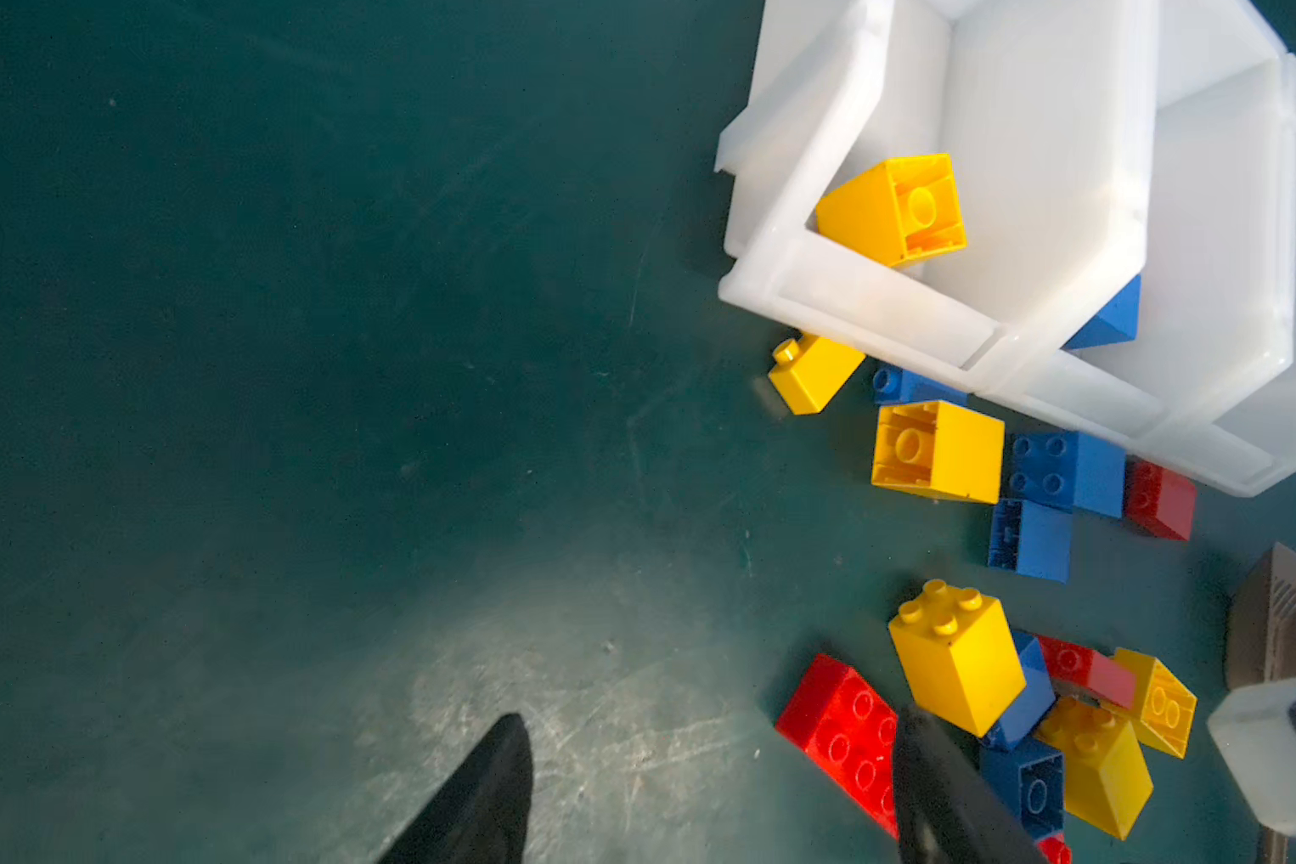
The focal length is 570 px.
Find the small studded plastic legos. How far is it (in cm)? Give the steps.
Position in the image: (954, 657)
Edge pixels: (906, 677), (1012, 638)
Span in pixels = sqrt((1012 - 906)^2 + (677 - 638)^2) = 113 px
Physical span ≈ 4.3 cm
Distance from the camera = focal length * physical span / span in pixels = 570 * 4.3 / 113 = 21.7 cm
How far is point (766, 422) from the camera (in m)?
0.21
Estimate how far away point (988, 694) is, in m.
0.22
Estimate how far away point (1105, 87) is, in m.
0.20
